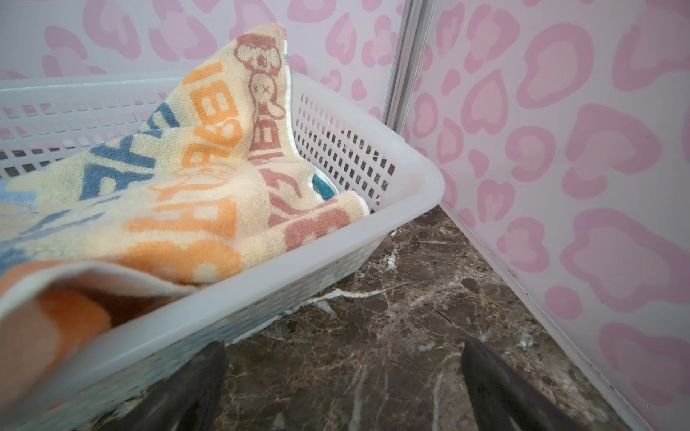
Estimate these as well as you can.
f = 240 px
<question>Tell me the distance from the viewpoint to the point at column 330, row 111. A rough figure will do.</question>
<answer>25 centimeters</answer>
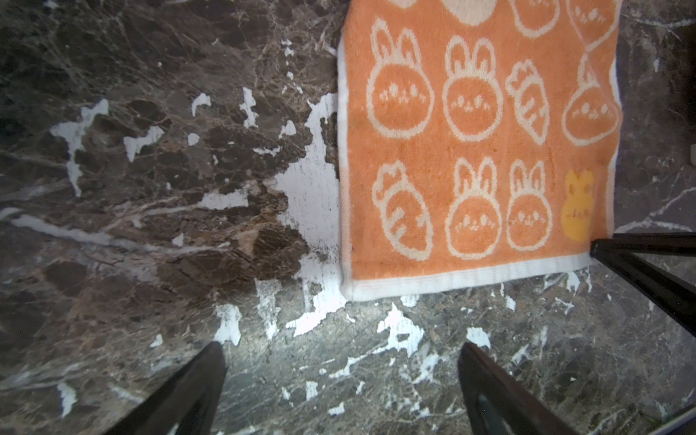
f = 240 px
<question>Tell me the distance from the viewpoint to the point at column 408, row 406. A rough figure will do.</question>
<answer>18 centimeters</answer>
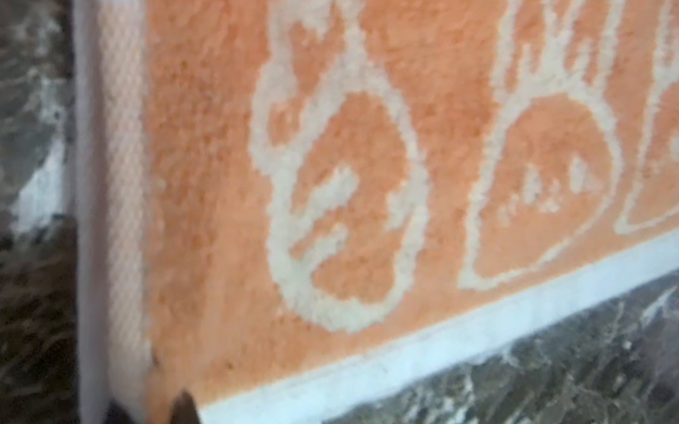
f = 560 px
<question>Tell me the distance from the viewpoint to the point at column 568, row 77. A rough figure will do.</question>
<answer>15 centimeters</answer>
